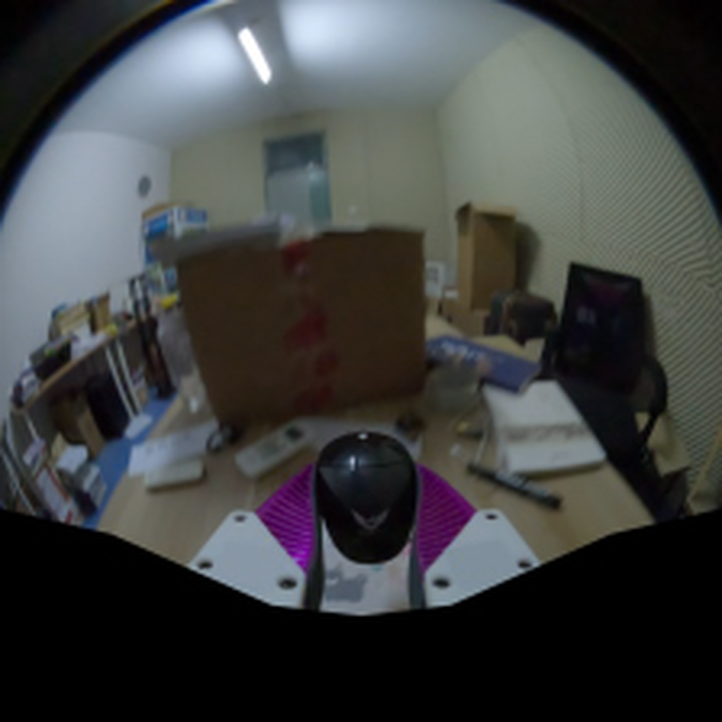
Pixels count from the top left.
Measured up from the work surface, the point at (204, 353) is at 155 mm.
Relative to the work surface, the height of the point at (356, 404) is 0 mm.
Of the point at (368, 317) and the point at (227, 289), the point at (368, 317) is lower.
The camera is 298 mm above the work surface.
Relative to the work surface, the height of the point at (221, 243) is 326 mm.
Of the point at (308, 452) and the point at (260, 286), the point at (308, 452) is lower.
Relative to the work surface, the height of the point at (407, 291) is 202 mm.
